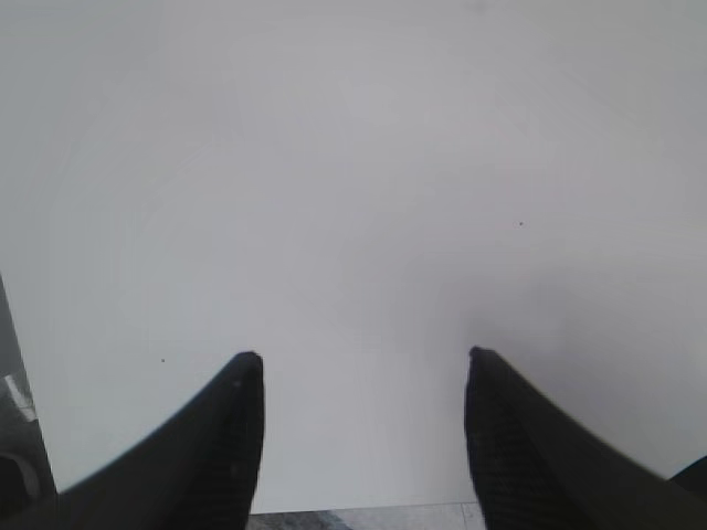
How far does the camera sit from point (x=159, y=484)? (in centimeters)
7.1
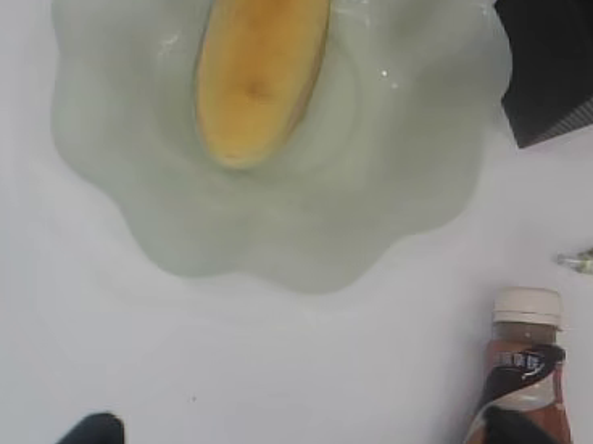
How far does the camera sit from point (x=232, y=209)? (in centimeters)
41.2
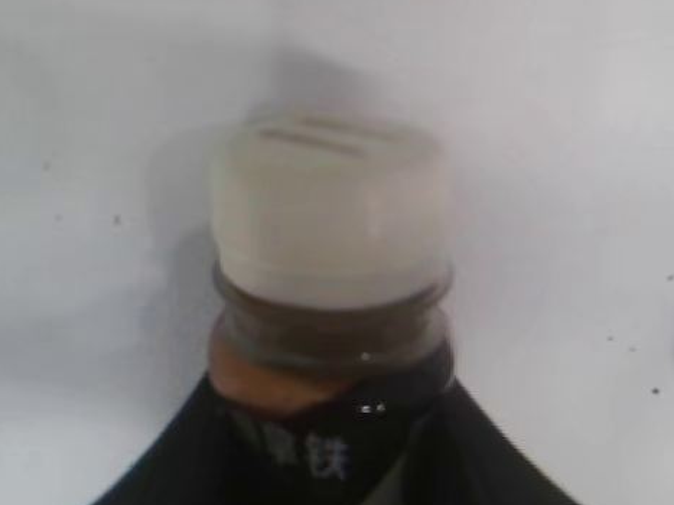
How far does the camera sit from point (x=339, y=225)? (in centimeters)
8.6
